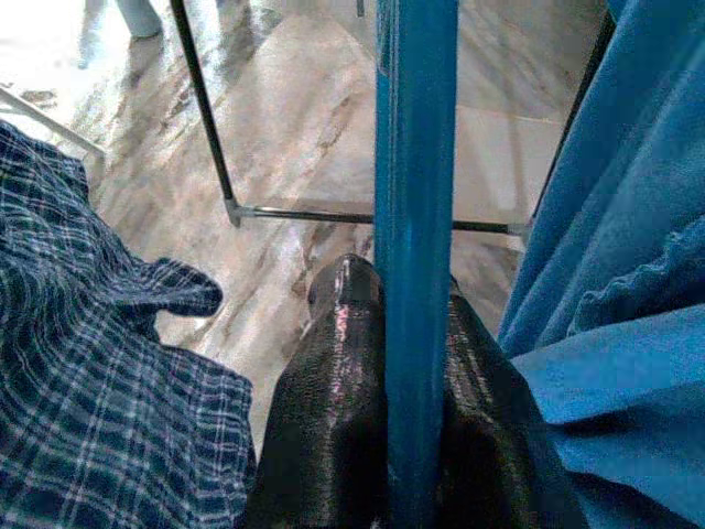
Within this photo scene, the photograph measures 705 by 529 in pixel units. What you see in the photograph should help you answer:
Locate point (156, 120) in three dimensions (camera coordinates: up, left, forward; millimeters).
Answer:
(295, 415, 944)

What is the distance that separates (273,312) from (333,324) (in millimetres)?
740

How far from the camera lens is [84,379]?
0.722ft

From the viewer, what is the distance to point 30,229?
0.239 metres

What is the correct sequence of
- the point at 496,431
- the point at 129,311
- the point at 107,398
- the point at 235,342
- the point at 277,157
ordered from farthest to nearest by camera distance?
the point at 277,157
the point at 235,342
the point at 129,311
the point at 107,398
the point at 496,431

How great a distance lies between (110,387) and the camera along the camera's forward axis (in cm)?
23.1

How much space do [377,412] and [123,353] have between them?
244mm

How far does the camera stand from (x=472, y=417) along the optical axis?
0.182ft

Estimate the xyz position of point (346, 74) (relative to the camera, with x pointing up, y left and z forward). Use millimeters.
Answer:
(398, 14, 958)

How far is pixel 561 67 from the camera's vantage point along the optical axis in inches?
36.30

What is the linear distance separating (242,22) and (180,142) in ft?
1.097

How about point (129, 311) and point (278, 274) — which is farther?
point (278, 274)

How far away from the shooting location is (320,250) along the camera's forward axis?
0.829 meters

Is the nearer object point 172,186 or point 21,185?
point 21,185

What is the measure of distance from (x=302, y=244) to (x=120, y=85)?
566mm

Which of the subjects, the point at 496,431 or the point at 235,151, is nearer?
the point at 496,431

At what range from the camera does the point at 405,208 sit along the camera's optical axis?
5.7cm

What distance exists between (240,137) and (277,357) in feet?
1.508

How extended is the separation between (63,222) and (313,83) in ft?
2.553

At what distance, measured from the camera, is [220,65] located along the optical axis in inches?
38.73

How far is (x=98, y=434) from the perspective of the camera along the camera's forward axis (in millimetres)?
207

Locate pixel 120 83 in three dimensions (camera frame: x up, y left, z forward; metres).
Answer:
(0.389, 0.512, 0.981)

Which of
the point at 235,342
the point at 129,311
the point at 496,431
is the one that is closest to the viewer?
the point at 496,431
